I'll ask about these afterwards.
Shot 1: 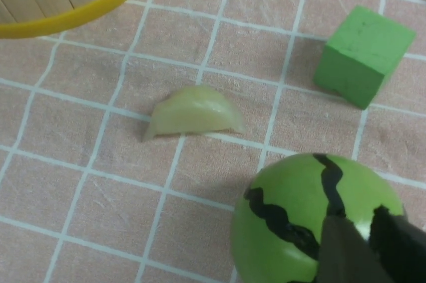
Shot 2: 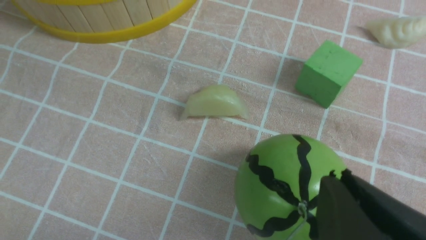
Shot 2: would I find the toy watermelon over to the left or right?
right
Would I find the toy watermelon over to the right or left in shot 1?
right
